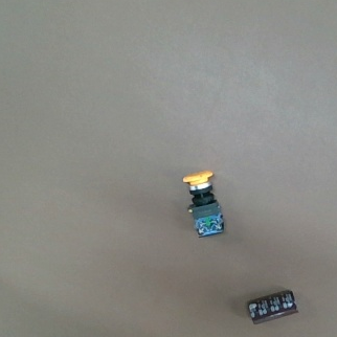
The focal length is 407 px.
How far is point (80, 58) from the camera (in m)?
0.528
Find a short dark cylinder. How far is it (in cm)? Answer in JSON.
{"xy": [271, 306], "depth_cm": 53.4}
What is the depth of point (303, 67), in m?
0.514
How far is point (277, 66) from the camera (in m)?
0.516
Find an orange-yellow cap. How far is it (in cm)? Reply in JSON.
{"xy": [198, 178], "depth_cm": 50.9}
